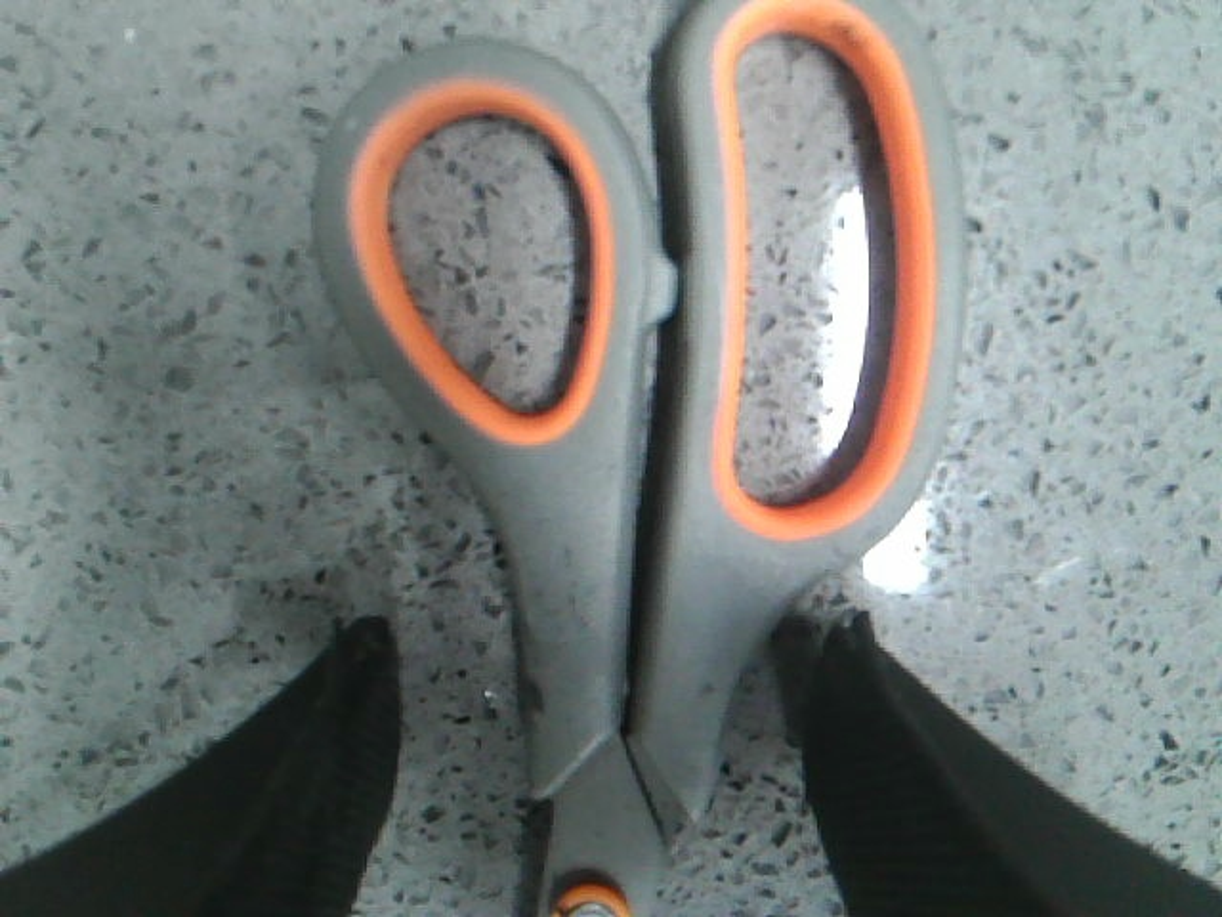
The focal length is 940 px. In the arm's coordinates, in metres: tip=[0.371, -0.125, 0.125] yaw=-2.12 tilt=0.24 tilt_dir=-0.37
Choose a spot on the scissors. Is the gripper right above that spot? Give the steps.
Scissors: at (655, 574)
Where the gripper would land: (609, 682)
Error right in the image ≈ 0.006 m
Error up in the image ≈ 0.014 m
Image right, in the arm's axes = (cos(yaw), sin(yaw)) = (cos(-2.12), sin(-2.12)) = (-0.522, -0.853)
Image up, in the arm's axes = (-sin(yaw), cos(yaw)) = (0.853, -0.522)
Move = error right × image right + error up × image up = 0.006 × (-0.522, -0.853) + 0.014 × (0.853, -0.522) = (0.009, -0.012) m
Goal = tip + move = (0.371, -0.125) + (0.009, -0.012) = (0.380, -0.137) m
Distance to move = √(0.009² + (-0.012)²) = 0.015 m
Lined up (within 0.02 m)? 0.015 < 0.02, so yes
